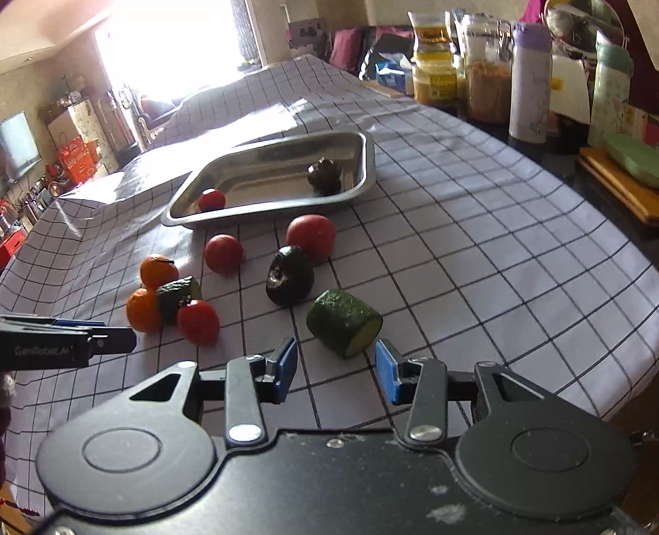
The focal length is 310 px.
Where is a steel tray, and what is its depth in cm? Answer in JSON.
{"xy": [262, 179], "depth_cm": 39.4}
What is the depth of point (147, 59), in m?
2.921
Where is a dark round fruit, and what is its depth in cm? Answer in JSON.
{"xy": [289, 281], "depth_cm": 21.5}
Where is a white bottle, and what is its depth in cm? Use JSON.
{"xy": [531, 52], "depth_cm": 27.1}
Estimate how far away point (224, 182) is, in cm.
40.7
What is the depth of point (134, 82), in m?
3.058
